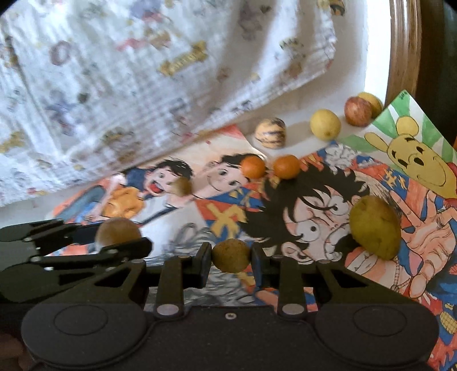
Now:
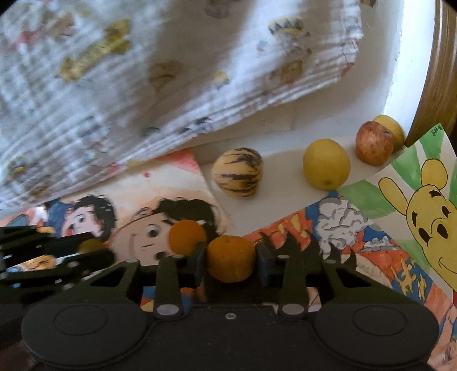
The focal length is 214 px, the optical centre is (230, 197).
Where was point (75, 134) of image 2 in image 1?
[167, 110]
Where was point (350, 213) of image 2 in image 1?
[345, 150]
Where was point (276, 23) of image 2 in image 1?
[283, 42]
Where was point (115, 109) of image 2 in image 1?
[196, 95]
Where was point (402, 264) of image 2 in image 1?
[385, 171]
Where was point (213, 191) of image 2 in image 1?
[257, 147]
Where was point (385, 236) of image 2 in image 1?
[370, 158]
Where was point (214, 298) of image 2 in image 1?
[274, 197]
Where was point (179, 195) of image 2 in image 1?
[234, 152]
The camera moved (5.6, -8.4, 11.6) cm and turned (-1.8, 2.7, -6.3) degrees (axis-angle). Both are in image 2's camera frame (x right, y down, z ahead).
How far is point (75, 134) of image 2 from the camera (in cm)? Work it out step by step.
In image 1: (167, 110)
Lens distortion: too large to triangulate
Depth: about 15.4 cm
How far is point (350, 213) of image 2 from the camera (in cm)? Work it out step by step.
In image 1: (345, 150)
Lens distortion: too large to triangulate
Depth: about 20.4 cm
